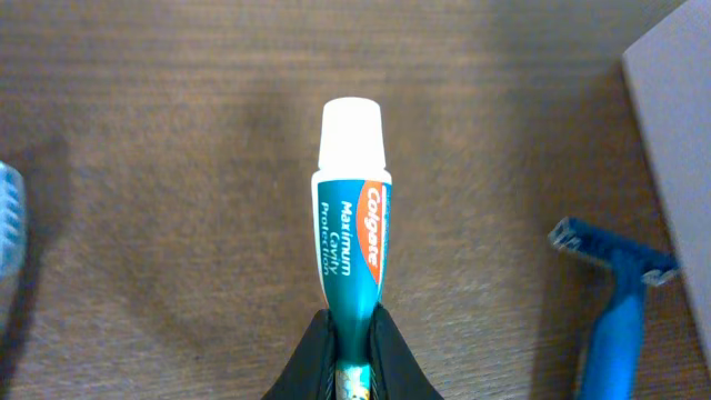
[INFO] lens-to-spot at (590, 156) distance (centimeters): 15.1
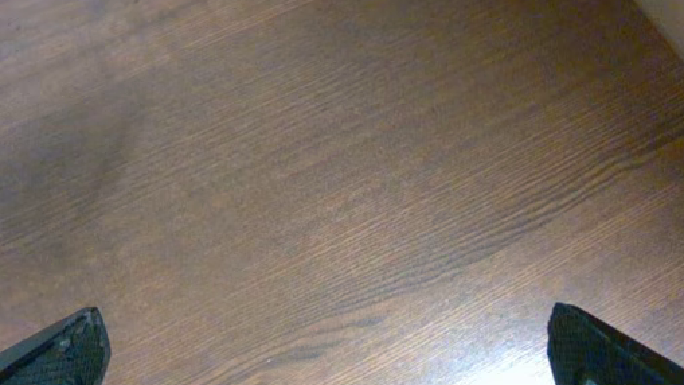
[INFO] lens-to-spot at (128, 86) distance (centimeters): 36.2
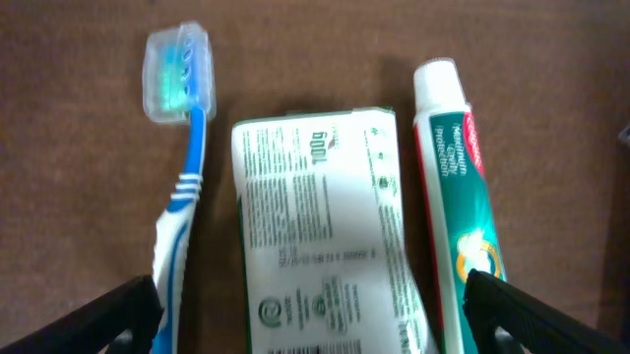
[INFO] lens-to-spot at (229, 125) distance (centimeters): 13.1
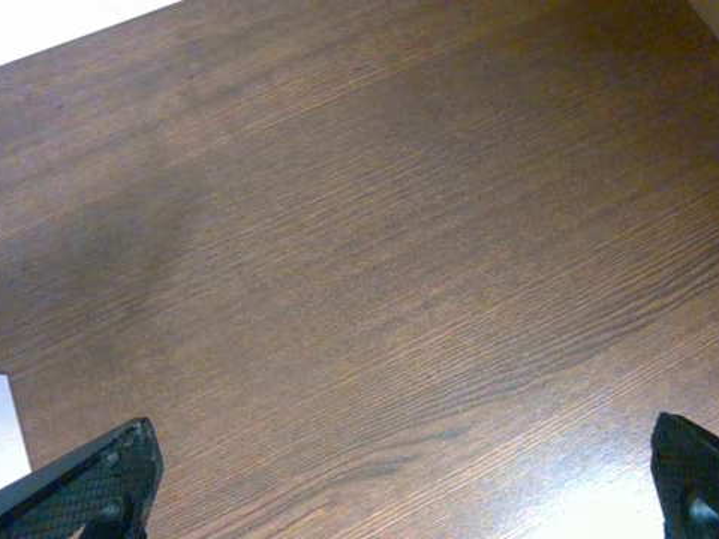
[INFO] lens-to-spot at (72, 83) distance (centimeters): 41.0
